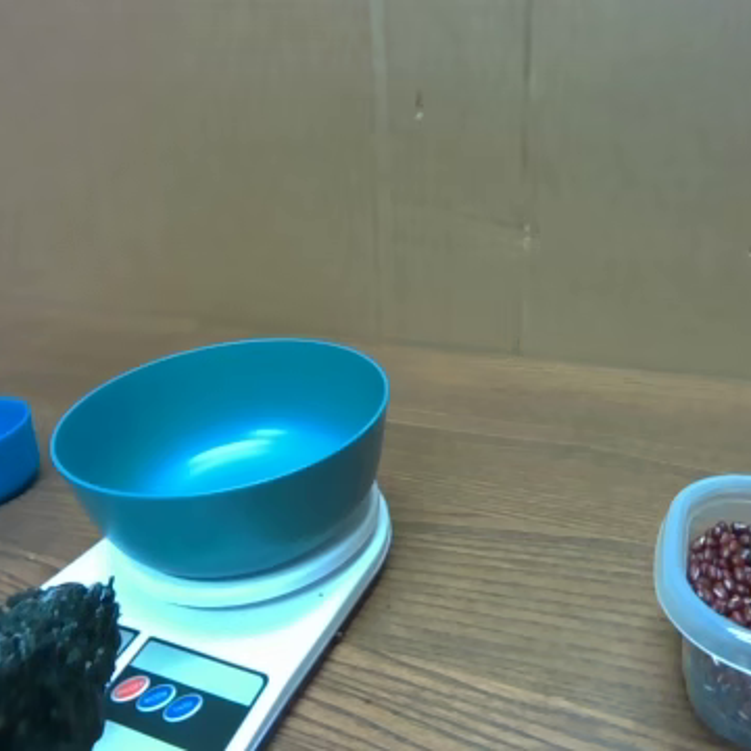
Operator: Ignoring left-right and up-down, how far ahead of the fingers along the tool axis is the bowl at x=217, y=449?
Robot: 0.290 m ahead.
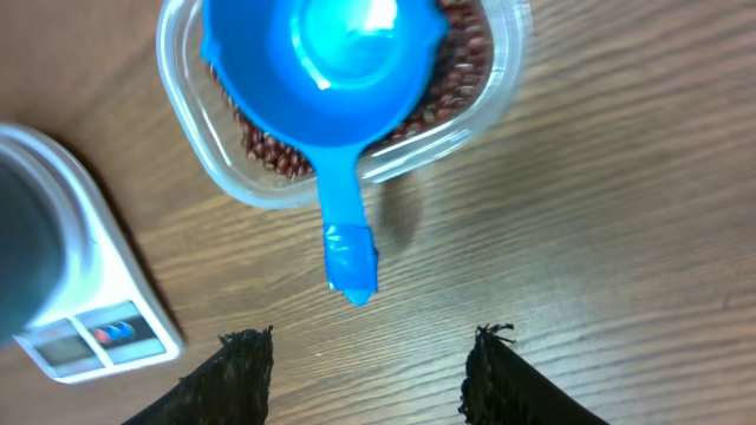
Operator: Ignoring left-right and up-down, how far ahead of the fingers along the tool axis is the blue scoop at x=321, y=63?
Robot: 0.118 m ahead.
